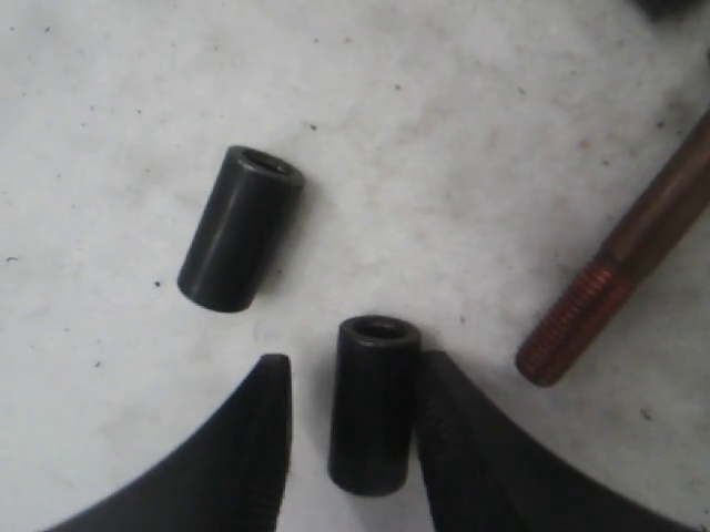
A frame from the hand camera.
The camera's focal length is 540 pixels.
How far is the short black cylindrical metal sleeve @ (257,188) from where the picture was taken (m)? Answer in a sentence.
In camera coordinates, the short black cylindrical metal sleeve @ (257,188) has a depth of 0.109 m.
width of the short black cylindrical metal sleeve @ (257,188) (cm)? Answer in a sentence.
A gripper closing on the short black cylindrical metal sleeve @ (257,188) needs an opening of about 1.6 cm.
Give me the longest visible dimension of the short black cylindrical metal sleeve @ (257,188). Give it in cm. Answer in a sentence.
The true length of the short black cylindrical metal sleeve @ (257,188), not its pixel size, is 3.6 cm.
